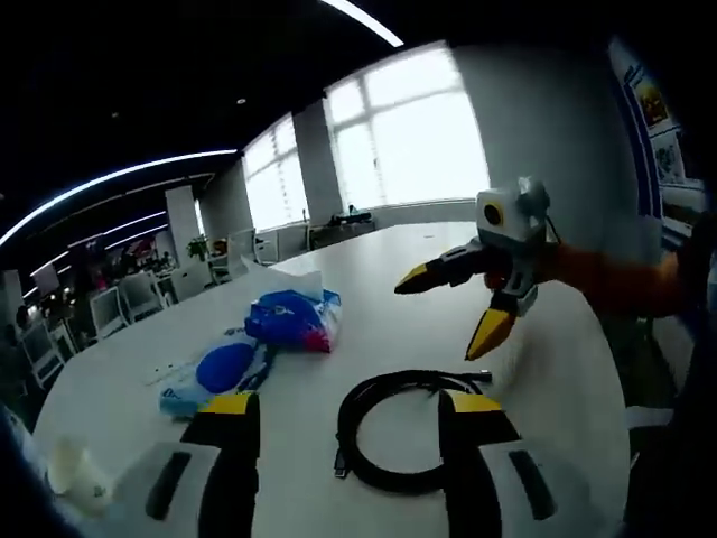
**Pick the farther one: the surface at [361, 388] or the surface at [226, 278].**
The surface at [226, 278]

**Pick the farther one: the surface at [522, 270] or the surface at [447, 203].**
The surface at [447, 203]

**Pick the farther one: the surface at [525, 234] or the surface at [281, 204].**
The surface at [281, 204]

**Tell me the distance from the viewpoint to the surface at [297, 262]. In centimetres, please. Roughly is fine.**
Roughly 104 cm

